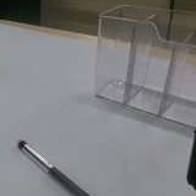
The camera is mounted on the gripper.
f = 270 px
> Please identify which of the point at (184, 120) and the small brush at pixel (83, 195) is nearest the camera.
The small brush at pixel (83, 195).
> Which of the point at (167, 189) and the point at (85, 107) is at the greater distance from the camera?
The point at (85, 107).
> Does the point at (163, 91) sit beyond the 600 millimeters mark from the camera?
No.
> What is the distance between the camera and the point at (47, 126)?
Roughly 289 millimeters.
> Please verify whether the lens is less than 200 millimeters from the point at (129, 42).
No.
